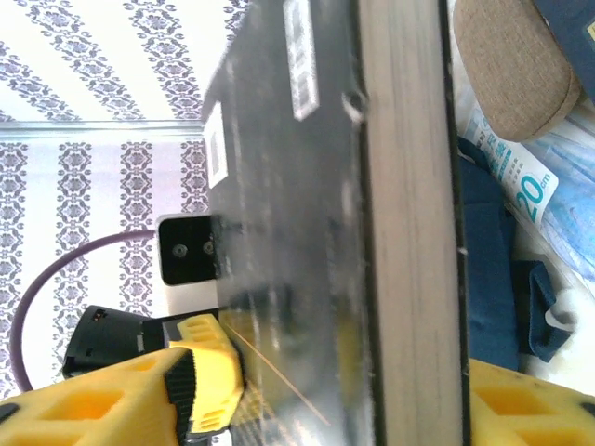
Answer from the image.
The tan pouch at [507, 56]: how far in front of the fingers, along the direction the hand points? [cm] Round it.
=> Something like 20 centimetres.
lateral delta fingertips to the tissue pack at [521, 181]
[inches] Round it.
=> Best guess: 7 inches right.
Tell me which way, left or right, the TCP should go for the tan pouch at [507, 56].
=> Right, I think.
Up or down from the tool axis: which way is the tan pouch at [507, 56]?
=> It's up.
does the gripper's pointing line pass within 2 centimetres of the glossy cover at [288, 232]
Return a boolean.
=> False
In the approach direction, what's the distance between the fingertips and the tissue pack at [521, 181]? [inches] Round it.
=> 8 inches.
